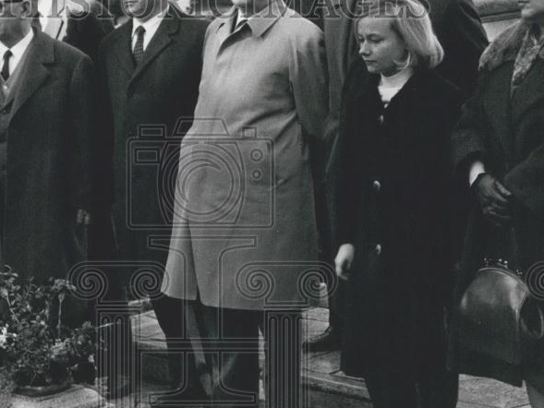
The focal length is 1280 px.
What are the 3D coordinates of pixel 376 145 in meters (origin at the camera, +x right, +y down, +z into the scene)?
(0.42, -0.24, 5.14)

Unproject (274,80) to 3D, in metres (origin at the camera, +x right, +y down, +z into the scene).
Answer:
(0.01, -0.55, 5.70)

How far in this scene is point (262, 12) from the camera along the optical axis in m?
5.76

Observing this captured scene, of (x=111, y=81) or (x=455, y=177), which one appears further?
(x=111, y=81)

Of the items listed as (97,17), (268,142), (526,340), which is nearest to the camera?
(526,340)

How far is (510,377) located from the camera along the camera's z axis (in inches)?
184

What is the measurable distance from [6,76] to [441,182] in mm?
2370

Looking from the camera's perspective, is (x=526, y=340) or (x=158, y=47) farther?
(x=158, y=47)

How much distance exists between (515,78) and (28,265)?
2670 millimetres

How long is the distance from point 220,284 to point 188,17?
54.9 inches

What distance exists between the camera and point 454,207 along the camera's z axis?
4985mm

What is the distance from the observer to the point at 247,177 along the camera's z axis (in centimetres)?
576

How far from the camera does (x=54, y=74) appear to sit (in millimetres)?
6175

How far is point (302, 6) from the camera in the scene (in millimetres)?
6346

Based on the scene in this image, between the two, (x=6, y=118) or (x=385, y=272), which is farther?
(x=6, y=118)

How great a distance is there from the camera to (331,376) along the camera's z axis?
6220mm

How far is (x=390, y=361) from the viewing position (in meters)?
5.20

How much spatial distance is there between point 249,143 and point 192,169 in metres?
0.33

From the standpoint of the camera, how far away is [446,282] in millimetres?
5098

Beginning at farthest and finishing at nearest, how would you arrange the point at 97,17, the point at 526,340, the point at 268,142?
the point at 97,17 → the point at 268,142 → the point at 526,340

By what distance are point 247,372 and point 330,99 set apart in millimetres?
1332

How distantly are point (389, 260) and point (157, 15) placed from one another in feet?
6.29

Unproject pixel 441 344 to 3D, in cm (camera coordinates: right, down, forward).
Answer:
(67, 55, 509)
